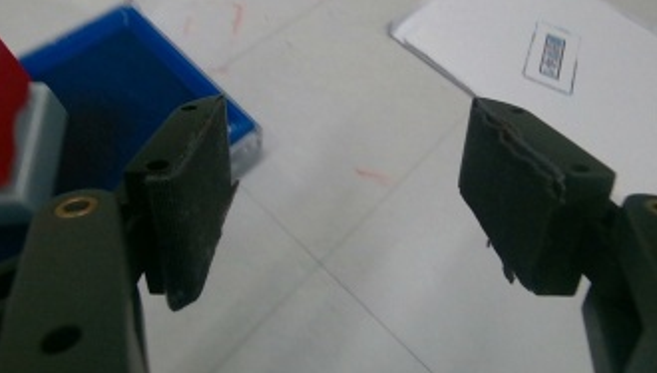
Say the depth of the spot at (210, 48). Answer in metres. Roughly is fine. 0.19 metres
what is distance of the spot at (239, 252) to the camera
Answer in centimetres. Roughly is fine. 15 centimetres
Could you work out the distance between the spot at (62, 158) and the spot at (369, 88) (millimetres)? 125 millimetres
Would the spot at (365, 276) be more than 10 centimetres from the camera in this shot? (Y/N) Y
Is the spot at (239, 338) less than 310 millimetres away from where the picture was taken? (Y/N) Y
